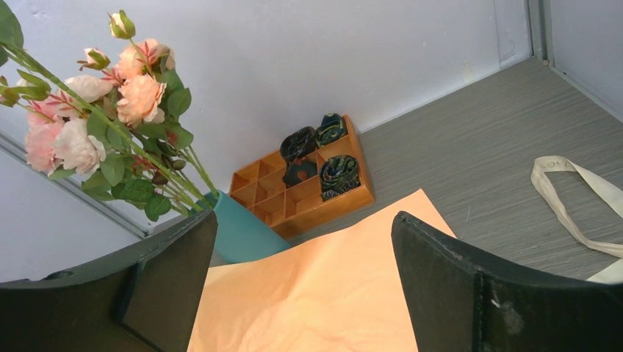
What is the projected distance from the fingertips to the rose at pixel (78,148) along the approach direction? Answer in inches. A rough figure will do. 7 in
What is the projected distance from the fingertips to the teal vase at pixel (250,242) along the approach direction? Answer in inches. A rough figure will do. 6 in
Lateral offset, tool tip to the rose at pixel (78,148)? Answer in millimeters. 258 mm left
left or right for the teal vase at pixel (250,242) left
